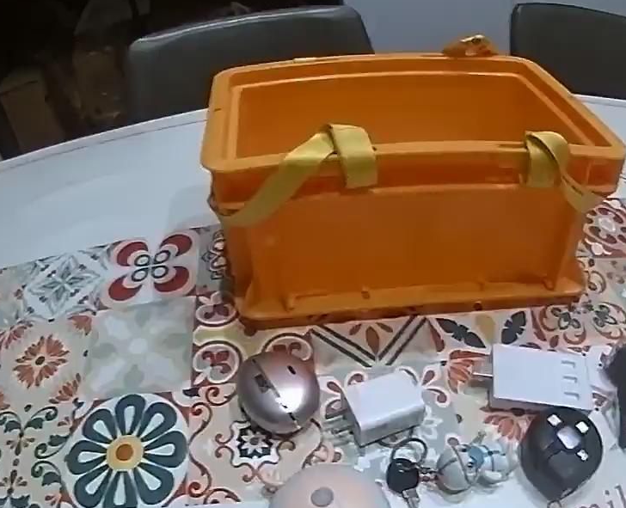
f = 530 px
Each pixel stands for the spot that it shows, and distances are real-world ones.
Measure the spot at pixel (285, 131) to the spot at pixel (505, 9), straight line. 882 mm
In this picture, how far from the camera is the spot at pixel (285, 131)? 493 mm
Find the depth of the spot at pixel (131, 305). 448 mm
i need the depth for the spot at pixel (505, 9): 1076 mm
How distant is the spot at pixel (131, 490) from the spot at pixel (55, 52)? 1229 mm
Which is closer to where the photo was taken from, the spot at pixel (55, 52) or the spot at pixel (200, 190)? The spot at pixel (200, 190)
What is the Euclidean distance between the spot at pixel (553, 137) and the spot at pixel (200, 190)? 386 mm
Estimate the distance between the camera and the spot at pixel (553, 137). 318 mm
